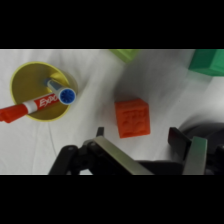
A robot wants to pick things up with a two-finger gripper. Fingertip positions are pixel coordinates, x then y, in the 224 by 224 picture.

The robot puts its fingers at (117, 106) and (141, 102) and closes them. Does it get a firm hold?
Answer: No

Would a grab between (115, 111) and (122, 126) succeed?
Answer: No

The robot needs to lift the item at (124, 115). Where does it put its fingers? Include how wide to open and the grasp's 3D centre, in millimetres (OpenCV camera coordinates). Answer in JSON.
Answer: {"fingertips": [[110, 118], [150, 113]], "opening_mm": 79, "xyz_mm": [36, 5, 238]}

